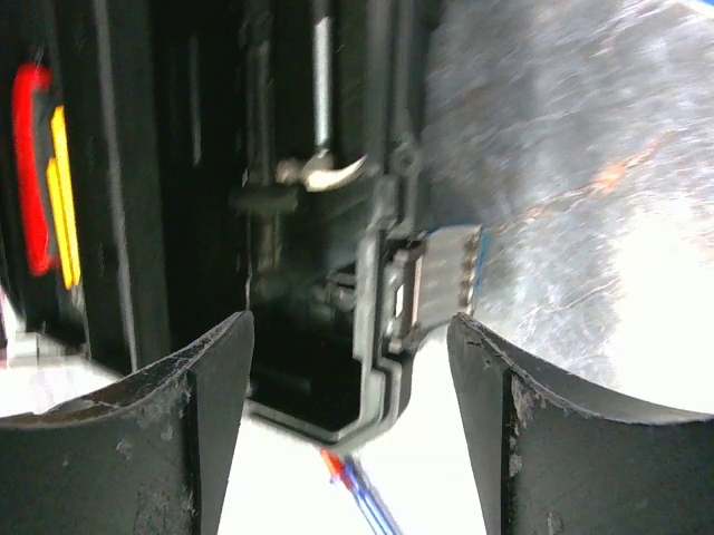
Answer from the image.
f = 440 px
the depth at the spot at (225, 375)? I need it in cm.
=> 11.7cm
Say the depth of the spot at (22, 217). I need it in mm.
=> 322mm
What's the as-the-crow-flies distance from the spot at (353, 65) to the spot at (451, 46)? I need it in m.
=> 0.074m
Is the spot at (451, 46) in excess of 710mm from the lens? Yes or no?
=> no
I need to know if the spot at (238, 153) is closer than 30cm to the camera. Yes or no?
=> no
